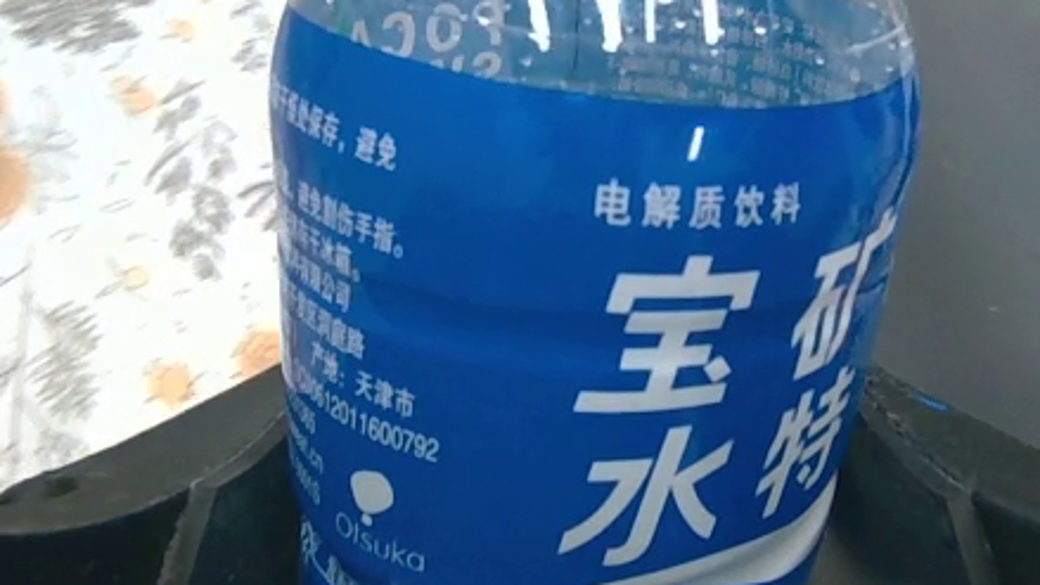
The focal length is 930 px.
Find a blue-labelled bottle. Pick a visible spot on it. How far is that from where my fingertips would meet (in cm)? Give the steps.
Where the fingertips would meet: at (593, 325), depth ~ 14.9 cm
Blue-labelled bottle: at (598, 103), depth ~ 6.4 cm
Ahead = object depth - fingertip depth = 6.4 - 14.9 = -8.5 cm
Right of the fingertips ~ 0.1 cm
Down from the fingertips ~ -2.5 cm
Distance = sqrt(ahead**2 + right**2 + down**2) = sqrt((-8.5)**2 + 0.1**2 + (-2.5)**2) = 8.9 cm
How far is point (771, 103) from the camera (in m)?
0.068
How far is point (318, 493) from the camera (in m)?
0.082
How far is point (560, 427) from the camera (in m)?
0.070
